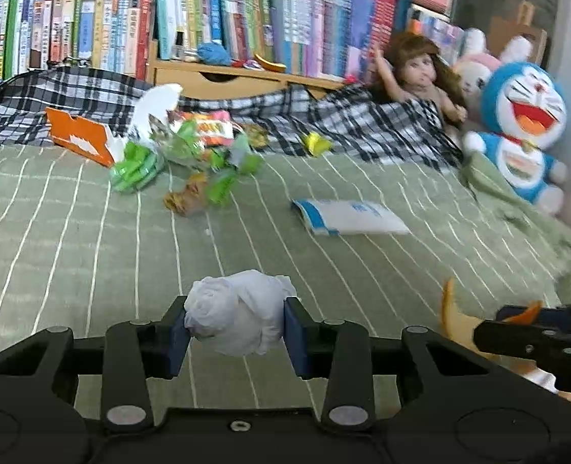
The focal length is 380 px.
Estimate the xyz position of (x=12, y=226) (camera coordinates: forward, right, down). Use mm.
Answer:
(239, -210, -2)

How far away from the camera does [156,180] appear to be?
352 mm

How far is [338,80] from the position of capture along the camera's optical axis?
29.28 inches

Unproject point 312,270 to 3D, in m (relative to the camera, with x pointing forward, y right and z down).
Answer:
(0.280, 0.020, 0.028)

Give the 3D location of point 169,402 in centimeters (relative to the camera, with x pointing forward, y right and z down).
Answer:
(16.0, -5.2, 8.1)

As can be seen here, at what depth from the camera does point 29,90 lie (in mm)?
509

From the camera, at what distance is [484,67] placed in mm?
621

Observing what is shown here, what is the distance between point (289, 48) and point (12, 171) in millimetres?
553

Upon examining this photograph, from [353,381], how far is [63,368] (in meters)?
0.063

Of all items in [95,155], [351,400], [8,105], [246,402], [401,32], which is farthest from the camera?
[401,32]

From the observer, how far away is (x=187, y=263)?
0.845 feet

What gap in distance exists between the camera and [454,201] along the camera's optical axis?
1.544 feet

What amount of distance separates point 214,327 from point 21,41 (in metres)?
0.683

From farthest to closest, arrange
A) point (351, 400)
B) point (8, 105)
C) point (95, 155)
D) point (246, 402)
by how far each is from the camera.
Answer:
1. point (8, 105)
2. point (95, 155)
3. point (246, 402)
4. point (351, 400)

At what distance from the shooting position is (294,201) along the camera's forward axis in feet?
1.177

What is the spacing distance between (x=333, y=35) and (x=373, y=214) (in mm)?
498

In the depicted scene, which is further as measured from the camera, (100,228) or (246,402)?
(100,228)

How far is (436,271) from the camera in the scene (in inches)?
12.47

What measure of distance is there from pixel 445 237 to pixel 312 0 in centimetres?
52.8

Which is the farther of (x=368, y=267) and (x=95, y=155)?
(x=95, y=155)

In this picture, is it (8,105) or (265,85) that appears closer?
(8,105)

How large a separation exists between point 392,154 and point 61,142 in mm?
475

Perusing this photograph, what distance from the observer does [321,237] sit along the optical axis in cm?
32.7
